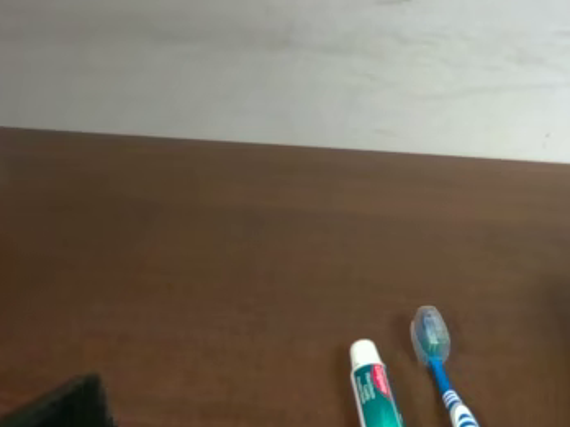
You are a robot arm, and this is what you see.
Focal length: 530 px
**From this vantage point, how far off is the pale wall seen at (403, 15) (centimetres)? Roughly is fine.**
Approximately 54 centimetres.

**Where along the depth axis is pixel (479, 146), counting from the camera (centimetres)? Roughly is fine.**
59 centimetres from the camera.

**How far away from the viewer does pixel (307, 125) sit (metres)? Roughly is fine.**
Roughly 0.63 metres.

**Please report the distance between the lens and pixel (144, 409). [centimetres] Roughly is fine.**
That's 31 centimetres.

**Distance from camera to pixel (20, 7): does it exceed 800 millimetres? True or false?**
False

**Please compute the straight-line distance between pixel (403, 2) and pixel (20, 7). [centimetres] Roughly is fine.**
Best guess: 43 centimetres.

